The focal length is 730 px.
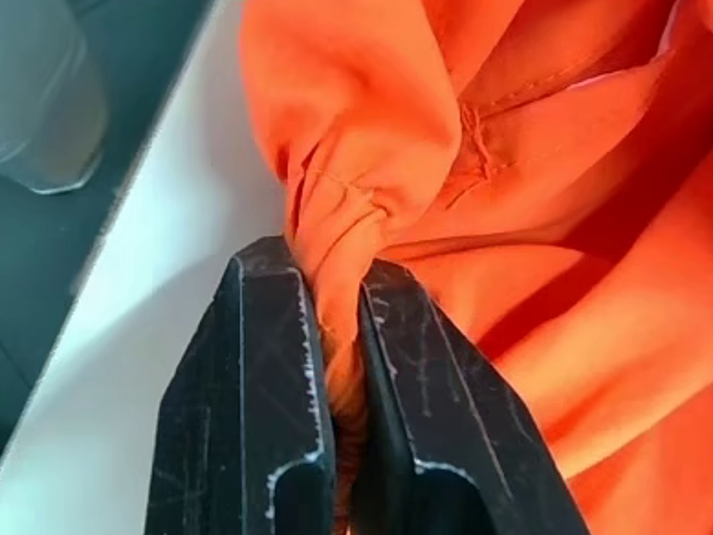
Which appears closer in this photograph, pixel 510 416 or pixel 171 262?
pixel 510 416

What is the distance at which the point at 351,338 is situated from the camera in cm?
7.4

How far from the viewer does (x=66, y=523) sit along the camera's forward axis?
4.30 inches

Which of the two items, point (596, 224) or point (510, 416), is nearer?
point (510, 416)

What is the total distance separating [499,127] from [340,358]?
0.045 metres

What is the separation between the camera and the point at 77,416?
10.6 centimetres

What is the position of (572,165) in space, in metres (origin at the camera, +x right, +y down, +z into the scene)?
(0.028, -0.014, 0.099)

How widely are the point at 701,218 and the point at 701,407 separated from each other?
0.027 meters

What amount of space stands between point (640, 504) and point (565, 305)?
3.1cm

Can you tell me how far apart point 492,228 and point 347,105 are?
0.030 meters

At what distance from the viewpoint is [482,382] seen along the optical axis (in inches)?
2.78

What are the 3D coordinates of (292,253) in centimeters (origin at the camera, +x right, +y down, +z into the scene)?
(-0.7, -0.2, 8.1)

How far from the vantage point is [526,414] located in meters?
0.070

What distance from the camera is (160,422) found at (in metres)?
0.066

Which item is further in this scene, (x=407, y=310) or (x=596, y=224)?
(x=596, y=224)

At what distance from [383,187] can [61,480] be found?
0.068 metres

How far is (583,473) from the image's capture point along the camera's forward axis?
105mm

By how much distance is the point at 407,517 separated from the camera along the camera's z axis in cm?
6.3

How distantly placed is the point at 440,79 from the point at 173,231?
44 millimetres

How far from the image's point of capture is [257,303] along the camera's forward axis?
0.236 ft

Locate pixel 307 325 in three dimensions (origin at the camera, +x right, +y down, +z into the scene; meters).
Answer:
(-0.005, 0.005, 0.070)
